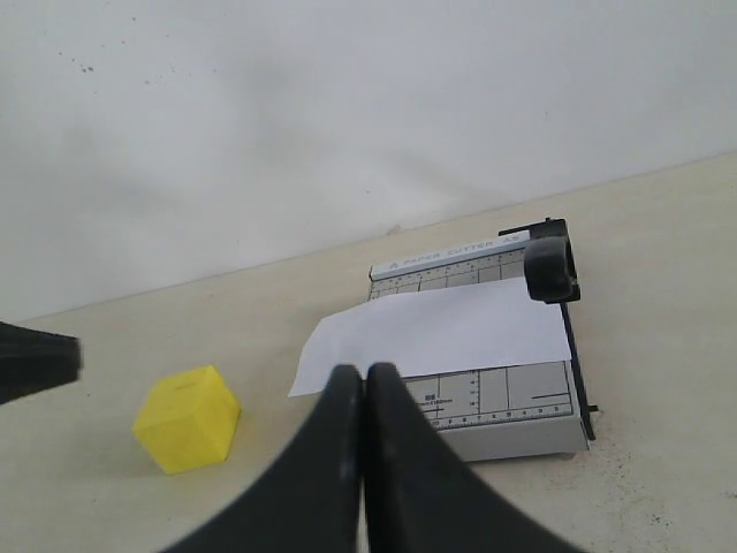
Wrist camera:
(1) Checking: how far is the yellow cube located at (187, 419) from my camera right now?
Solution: Roughly 47.5 cm from the viewpoint.
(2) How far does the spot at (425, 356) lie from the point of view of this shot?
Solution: Roughly 44.7 cm.
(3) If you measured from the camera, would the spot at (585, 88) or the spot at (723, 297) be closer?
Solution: The closer one is the spot at (723, 297).
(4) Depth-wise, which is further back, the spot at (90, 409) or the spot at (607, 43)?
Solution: the spot at (90, 409)
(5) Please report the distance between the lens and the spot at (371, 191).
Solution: About 71.1 cm from the camera.
